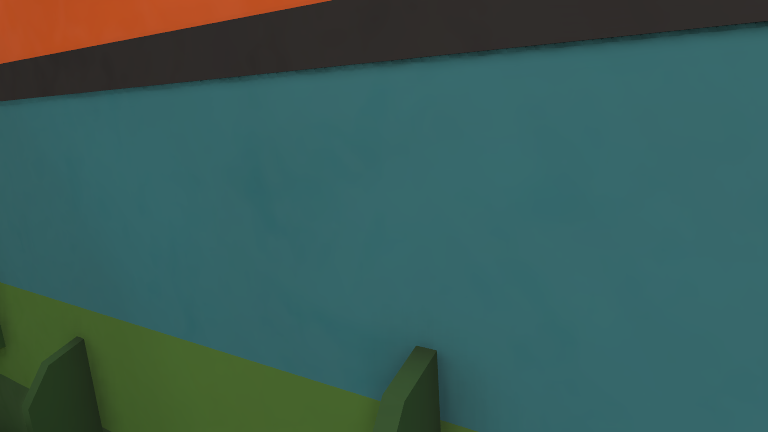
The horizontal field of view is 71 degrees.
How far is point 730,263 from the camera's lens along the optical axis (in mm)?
191

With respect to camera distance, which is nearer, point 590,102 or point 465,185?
point 590,102

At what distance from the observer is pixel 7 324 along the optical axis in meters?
0.58

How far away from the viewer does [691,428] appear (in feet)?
0.69

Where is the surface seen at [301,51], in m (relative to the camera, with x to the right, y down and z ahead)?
(-0.042, -0.083, 0.273)

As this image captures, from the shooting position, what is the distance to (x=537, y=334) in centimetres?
23.8

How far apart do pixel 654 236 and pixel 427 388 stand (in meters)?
0.13

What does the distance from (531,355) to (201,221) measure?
0.22m

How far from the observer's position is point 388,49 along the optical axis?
24.5 cm

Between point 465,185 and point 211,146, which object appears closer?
point 465,185

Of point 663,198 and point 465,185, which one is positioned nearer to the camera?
point 663,198

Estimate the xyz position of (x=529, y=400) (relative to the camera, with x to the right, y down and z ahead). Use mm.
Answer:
(67, 84, 247)

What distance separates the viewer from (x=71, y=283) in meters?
0.47

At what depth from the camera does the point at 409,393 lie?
0.25m

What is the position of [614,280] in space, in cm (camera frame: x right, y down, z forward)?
(9.1, 2.6, 21.4)

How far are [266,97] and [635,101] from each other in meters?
0.19

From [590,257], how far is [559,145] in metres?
0.05

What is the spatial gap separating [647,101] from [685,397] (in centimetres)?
11.4

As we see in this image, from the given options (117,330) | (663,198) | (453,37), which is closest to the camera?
(663,198)

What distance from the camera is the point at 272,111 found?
29.6 cm

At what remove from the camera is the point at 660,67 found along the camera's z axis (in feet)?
0.62

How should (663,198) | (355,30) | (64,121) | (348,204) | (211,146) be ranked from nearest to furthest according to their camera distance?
1. (663,198)
2. (355,30)
3. (348,204)
4. (211,146)
5. (64,121)

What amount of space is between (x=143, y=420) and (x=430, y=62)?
0.39m
